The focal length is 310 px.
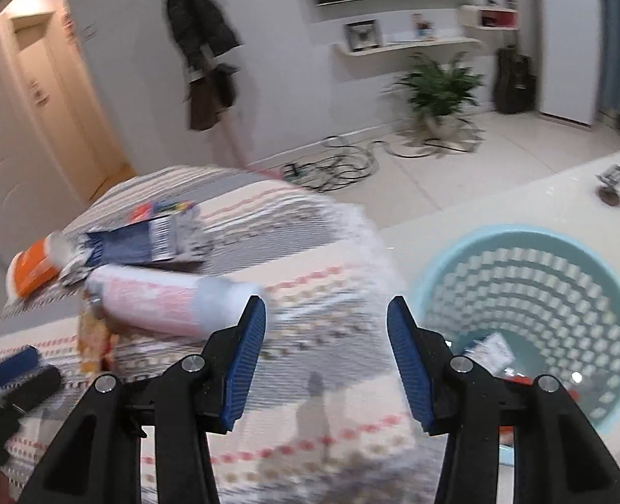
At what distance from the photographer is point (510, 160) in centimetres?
142.2

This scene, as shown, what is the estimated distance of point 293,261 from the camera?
0.853 ft

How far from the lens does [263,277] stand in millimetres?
255

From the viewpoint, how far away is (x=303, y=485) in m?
0.139

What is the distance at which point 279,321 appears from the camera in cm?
22.2

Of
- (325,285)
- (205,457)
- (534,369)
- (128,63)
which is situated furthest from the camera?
(128,63)

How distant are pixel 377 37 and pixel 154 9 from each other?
129.5cm

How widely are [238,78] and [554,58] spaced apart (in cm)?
214.6

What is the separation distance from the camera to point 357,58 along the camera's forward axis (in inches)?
60.33

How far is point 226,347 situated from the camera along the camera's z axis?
0.089 meters

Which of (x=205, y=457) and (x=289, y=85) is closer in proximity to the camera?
(x=205, y=457)

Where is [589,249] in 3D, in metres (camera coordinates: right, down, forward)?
(0.329, 0.004, 0.251)

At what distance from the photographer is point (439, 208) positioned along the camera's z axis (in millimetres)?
1302

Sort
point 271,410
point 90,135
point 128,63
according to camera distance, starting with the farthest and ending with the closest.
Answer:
1. point 90,135
2. point 128,63
3. point 271,410

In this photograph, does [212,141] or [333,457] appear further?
[212,141]

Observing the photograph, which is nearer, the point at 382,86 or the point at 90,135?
the point at 382,86

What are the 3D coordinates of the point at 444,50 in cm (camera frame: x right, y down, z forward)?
(85.5, -129.9, 153.8)

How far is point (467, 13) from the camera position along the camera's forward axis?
4.302 feet

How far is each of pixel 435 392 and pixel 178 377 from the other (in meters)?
0.067

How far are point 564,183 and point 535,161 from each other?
37.31 inches

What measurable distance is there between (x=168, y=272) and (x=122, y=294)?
4.4 centimetres

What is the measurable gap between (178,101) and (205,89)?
40.2 cm

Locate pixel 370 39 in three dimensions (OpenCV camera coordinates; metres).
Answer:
(0.331, -1.219, 1.438)
